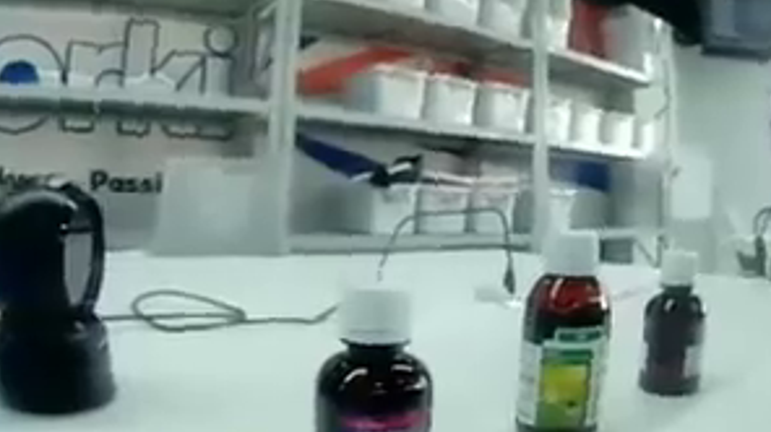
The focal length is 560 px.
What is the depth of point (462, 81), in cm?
275.1
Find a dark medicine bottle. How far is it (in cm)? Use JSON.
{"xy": [673, 331], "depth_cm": 33.0}
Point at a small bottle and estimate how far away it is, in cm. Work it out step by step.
Location: (371, 389)
Endpoints: (316, 407), (431, 407)
Size in pixels = 431 - 316 = 115 px
Actual size ≈ 4.4 cm
Depth = focal length * actual size / size in pixels = 560 * 4.4 / 115 = 21.4 cm
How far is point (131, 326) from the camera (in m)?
0.50
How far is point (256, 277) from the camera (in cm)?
88.0
